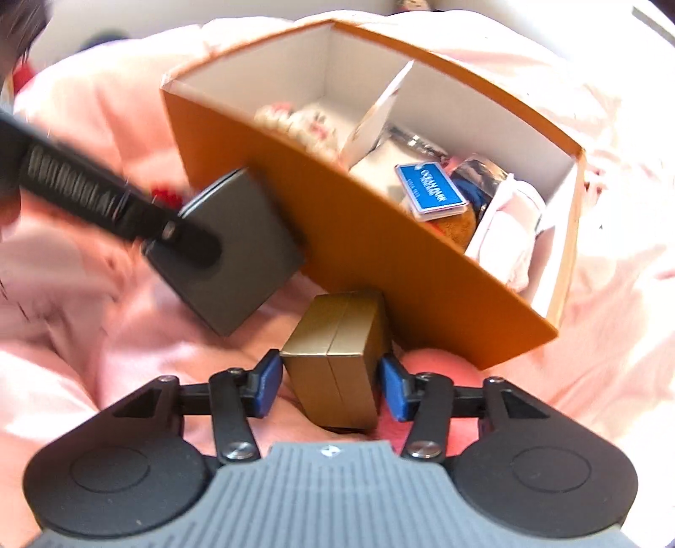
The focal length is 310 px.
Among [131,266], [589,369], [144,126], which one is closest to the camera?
[589,369]

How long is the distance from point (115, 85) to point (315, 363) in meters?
0.366

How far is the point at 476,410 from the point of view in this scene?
8.3 cm

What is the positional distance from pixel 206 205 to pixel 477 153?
249 mm

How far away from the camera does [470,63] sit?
454mm

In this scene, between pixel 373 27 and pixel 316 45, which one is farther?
pixel 373 27

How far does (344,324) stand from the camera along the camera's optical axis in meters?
0.136

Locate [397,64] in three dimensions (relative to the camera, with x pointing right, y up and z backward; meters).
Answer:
(0.062, 0.211, -0.246)

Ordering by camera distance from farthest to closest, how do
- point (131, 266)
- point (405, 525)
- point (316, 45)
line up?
point (316, 45), point (131, 266), point (405, 525)

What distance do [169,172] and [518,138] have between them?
0.337 m

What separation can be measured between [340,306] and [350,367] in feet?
0.122

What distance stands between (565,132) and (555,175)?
4.3 cm

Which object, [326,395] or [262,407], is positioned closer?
[262,407]

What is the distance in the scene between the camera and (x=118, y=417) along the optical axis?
58 mm

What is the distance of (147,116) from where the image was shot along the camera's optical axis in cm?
28.3

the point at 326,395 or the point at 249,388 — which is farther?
the point at 326,395

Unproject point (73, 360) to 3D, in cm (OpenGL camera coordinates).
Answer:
(-19.6, -5.8, -17.4)

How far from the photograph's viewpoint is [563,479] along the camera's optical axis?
3.9cm

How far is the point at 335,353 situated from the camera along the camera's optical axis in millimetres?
121

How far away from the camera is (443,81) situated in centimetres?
23.3

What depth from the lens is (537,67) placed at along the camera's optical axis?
431 mm

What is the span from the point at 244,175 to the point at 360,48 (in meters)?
0.216

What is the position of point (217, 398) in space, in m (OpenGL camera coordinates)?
(-0.031, -0.031, -0.078)
